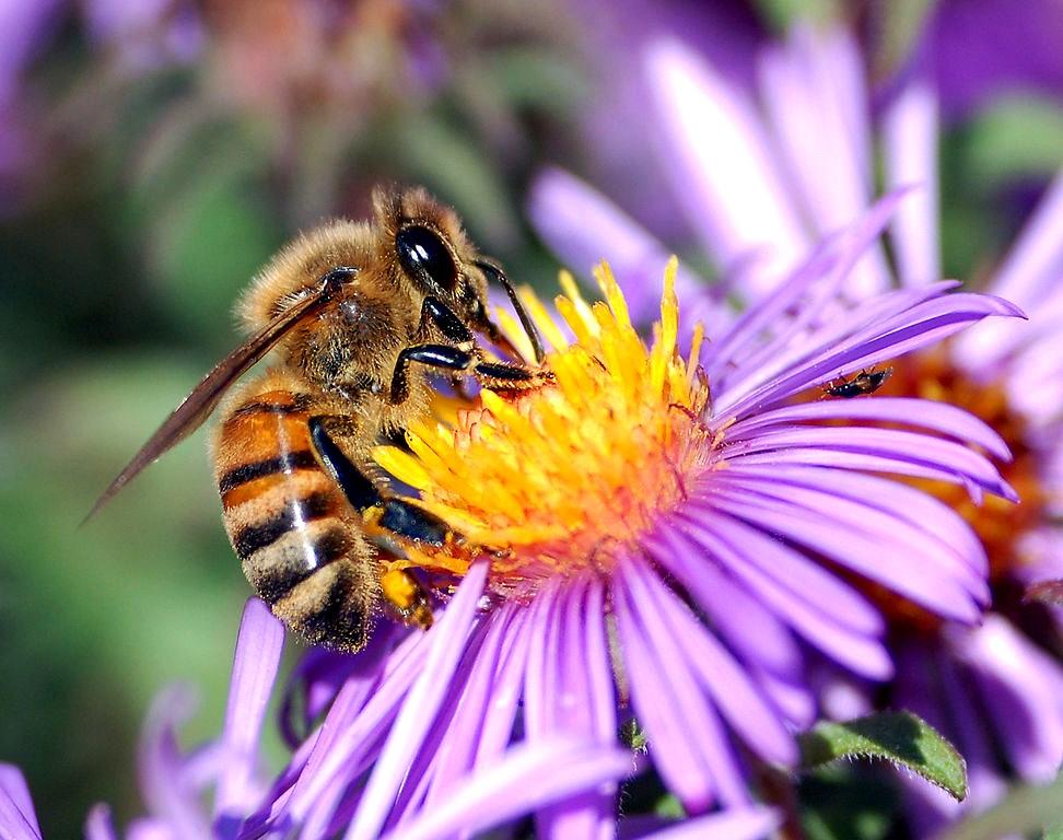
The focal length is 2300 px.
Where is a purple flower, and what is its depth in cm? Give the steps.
Location: (660, 552)
Opposite edges: (271, 826), (1009, 306)
Apparent span = sqrt((1009 - 271)**2 + (826 - 306)**2) = 903 px
Actual span ~ 2.4 cm
Depth = focal length * actual span / apparent span = 2300 * 2.4 / 903 = 6.1 cm
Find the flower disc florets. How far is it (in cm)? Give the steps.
Location: (568, 448)
Opposite edges: (427, 567), (699, 337)
Apparent span = sqrt((699 - 427)**2 + (567 - 337)**2) = 356 px
Actual span ~ 1.0 cm
Depth = focal length * actual span / apparent span = 2300 * 1.0 / 356 = 6.5 cm
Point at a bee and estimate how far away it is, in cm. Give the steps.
Location: (345, 408)
Opposite edges: (276, 615), (420, 188)
Apparent span = sqrt((420 - 276)**2 + (615 - 188)**2) = 451 px
Actual span ~ 1.4 cm
Depth = focal length * actual span / apparent span = 2300 * 1.4 / 451 = 7.1 cm
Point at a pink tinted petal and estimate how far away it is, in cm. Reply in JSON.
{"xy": [873, 348], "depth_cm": 6.3}
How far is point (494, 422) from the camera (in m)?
0.068
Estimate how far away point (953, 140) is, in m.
0.088
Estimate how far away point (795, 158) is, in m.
0.086
